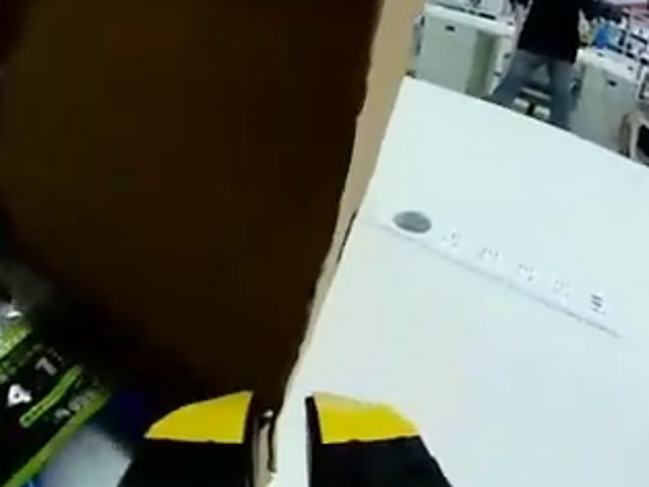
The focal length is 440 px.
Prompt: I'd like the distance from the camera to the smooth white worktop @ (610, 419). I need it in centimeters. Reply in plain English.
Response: 26.1 centimetres or so.

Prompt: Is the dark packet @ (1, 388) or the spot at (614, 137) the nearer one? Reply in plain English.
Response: The dark packet @ (1, 388) is closer to the camera.

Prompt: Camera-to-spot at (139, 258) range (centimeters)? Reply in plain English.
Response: I'd estimate 19.0 centimetres.

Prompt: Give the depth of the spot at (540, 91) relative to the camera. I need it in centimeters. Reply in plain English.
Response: Looks like 238.7 centimetres.

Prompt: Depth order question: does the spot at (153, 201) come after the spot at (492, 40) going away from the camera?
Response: No.

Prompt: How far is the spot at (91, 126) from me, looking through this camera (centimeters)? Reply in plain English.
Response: Maybe 18.2 centimetres.

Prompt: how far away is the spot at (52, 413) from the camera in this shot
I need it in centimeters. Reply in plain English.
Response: Around 16.0 centimetres.

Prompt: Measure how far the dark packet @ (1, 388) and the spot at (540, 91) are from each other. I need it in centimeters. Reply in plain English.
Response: It comes to 288.1 centimetres.

